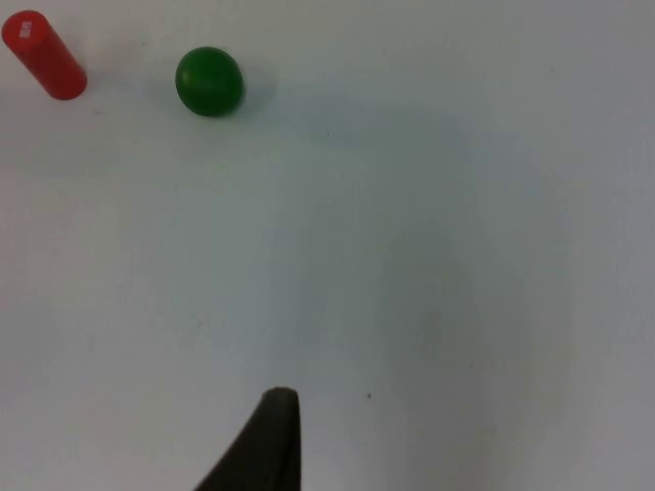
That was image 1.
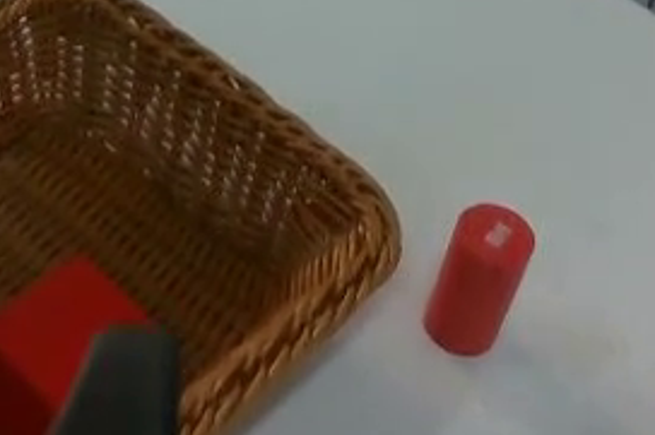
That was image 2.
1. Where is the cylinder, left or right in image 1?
left
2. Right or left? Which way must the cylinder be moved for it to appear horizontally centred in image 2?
left
